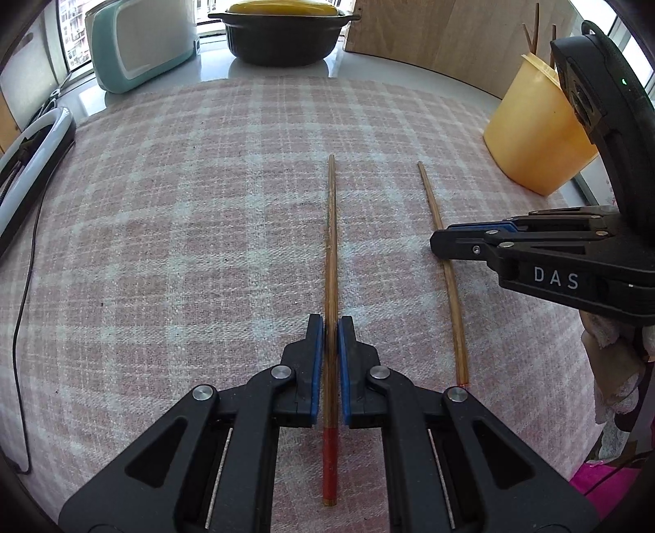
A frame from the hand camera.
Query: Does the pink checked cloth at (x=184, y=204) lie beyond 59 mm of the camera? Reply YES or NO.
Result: YES
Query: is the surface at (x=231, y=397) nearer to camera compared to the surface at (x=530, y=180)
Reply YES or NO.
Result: YES
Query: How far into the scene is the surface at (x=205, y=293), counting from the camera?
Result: 123 mm
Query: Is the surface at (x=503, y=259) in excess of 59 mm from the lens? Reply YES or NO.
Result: YES
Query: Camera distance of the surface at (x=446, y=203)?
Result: 184 mm
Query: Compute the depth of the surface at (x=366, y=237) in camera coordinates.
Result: 156 mm
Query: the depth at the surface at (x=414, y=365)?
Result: 127 mm
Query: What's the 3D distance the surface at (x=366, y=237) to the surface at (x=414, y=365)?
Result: 82 mm
